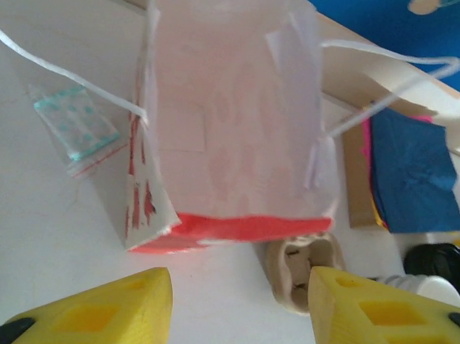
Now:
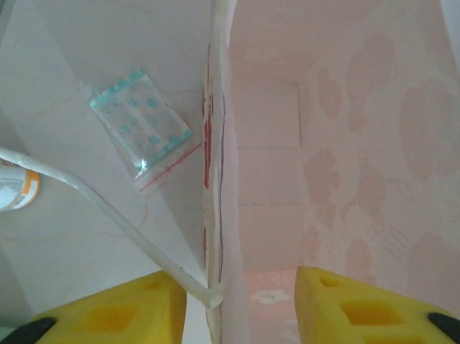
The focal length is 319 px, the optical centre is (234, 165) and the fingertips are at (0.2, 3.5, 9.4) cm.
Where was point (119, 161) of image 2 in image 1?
[54, 153]
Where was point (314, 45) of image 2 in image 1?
[211, 71]
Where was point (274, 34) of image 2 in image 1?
[184, 60]
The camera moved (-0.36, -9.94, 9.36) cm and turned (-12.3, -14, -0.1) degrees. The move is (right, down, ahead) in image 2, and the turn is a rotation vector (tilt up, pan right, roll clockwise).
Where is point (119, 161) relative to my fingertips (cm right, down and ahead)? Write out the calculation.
In image 1: (54, 153)
Lens distortion: small
With the camera's turn undone = (54, 153) rotated by (12.3, 14, 0.1) degrees = (143, 87)
Parallax in y = 87 − 161 = -74 px
Pixels from centre = 87 − 165 = -78 px
Depth = (focal length × move down − pixels from centre × move ahead) ÷ parallax = (319 × (-9.94) − (-78) × 9.36) ÷ (-74) = (-3170.86 − (-730.08)) ÷ (-74) = -2440.78 ÷ (-74) = 33.0 cm
Right of the camera = (x − centre x) × depth ÷ focal length = (119 − 234) × 33.0 ÷ 319 = -11.9 cm
Down from the camera = (y − centre y) × depth ÷ focal length = (161 − 165) × 33.0 ÷ 319 = -0.4 cm
From the fingertips = (right, down, depth) − fingertips = (-11.9, -0.4, 33.0) − (0.2, 3.5, 9.4) = (-12.1, -3.9, 23.6) cm
Would closing now pinch that exact spot? no
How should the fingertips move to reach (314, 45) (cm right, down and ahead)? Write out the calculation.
In image 1: (211, 71)
Lens distortion: small
With the camera's turn undone = (211, 71) rotated by (12.3, 14, 0.1) degrees = (292, -12)
Parallax in y = -12 − 45 = -57 px
Pixels from centre = -12 − 165 = -177 px
Depth = (focal length × move down − pixels from centre × move ahead) ÷ parallax = (319 × (-9.94) − (-177) × 9.36) ÷ (-57) = (-3170.86 − (-1656.72)) ÷ (-57) = -1514.14 ÷ (-57) = 26.6 cm
Right of the camera = (x − centre x) × depth ÷ focal length = (314 − 234) × 26.6 ÷ 319 = 6.7 cm
Down from the camera = (y − centre y) × depth ÷ focal length = (45 − 165) × 26.6 ÷ 319 = -10.0 cm
From the fingertips = (right, down, depth) − fingertips = (6.7, -10.0, 26.6) − (0.2, 3.5, 9.4) = (6.5, -13.5, 17.2) cm
Would closing now pinch that exact spot? no
